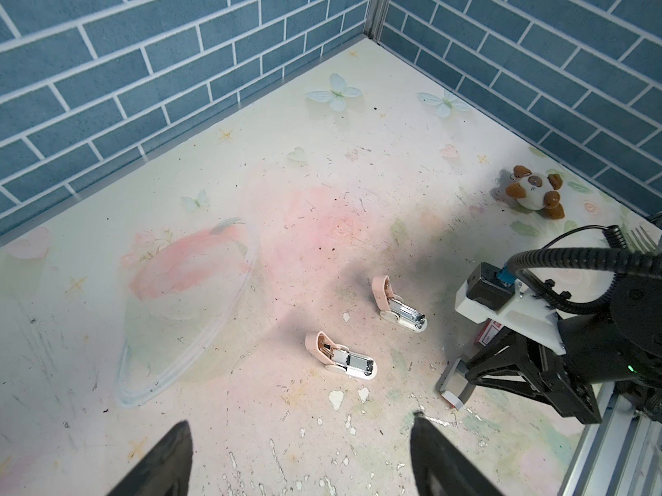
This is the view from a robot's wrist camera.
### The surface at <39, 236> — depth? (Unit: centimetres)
roughly 35.9 centimetres

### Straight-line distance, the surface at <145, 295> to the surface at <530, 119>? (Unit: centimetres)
roughly 81.7 centimetres

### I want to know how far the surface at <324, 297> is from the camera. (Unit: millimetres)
roughly 396 millimetres

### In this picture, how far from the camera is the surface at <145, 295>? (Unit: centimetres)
roughly 34.9 centimetres

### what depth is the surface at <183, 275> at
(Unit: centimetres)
roughly 37.2 centimetres

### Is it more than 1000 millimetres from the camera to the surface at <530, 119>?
no

